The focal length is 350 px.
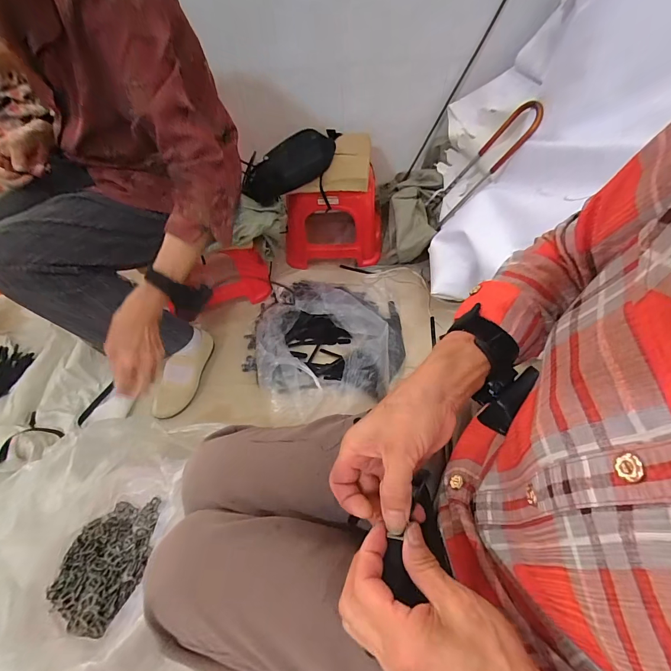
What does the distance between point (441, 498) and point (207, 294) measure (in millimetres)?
465

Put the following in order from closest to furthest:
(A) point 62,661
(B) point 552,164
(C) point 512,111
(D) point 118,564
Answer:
(A) point 62,661 < (D) point 118,564 < (B) point 552,164 < (C) point 512,111

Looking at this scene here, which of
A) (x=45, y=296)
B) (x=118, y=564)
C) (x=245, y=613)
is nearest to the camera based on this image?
(x=245, y=613)

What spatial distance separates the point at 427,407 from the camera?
255 millimetres

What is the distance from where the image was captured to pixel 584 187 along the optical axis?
0.807 metres

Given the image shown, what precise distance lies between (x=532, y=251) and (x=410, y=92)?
106.4 centimetres

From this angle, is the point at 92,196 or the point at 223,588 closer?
the point at 223,588

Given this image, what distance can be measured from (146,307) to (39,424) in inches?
23.41

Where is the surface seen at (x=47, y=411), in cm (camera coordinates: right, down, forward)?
(-70.4, 18.6, 85.9)

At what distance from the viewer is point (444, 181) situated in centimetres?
118.7

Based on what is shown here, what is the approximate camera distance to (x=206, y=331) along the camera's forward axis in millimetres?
1009

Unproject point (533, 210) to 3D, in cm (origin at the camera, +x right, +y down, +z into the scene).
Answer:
(49.4, -31.1, 87.9)

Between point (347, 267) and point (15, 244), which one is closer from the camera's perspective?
point (15, 244)

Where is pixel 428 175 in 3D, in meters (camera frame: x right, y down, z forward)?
(0.308, -0.532, 1.171)

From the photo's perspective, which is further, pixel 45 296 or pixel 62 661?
pixel 45 296

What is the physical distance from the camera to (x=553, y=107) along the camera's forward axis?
85.8cm

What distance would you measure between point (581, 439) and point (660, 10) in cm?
95.6

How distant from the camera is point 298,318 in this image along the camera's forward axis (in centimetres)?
97.2

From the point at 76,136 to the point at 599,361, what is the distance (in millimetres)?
847

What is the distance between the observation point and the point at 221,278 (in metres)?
1.023

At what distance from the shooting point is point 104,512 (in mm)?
554

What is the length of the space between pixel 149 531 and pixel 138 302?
1.154ft

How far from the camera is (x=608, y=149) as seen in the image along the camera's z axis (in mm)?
769
